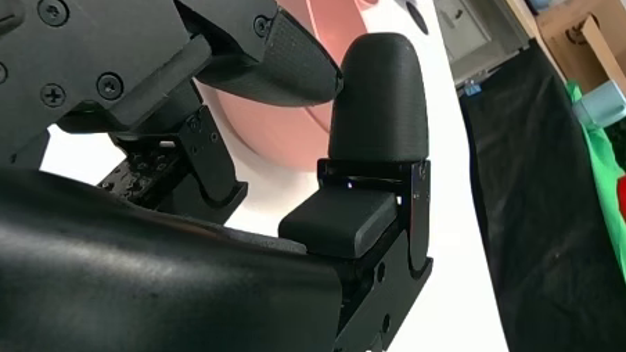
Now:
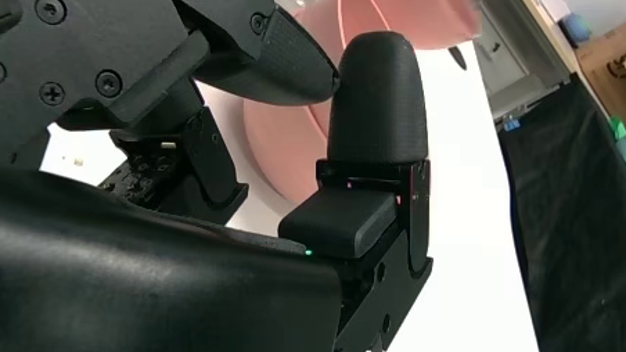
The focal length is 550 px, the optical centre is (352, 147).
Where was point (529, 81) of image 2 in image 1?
[490, 47]
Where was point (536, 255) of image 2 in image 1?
[496, 214]
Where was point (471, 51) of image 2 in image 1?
[433, 17]
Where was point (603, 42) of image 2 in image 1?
[562, 9]
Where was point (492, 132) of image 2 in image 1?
[454, 97]
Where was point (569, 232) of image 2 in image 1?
[527, 191]
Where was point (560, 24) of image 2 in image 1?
out of view
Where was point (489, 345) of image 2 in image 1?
[449, 292]
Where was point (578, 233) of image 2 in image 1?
[534, 192]
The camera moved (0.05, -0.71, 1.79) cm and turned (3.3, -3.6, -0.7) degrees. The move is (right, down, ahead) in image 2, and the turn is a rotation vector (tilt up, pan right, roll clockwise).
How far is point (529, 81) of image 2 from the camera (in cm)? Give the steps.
In image 1: (490, 47)
Lens distortion: small
With the camera's turn undone = (490, 47) rotated by (-3.3, 3.6, 0.7) degrees = (527, 80)
Parallax in x = 527 - 529 = -2 px, too small to triangulate
Estimated depth ≈ 201.2 cm
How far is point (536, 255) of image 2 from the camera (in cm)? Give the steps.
In image 1: (496, 214)
Lens distortion: small
With the camera's turn undone = (496, 214) rotated by (-3.3, 3.6, 0.7) degrees = (534, 250)
Parallax in y = 250 - 255 = -5 px, too small to triangulate
Estimated depth ≈ 90.0 cm
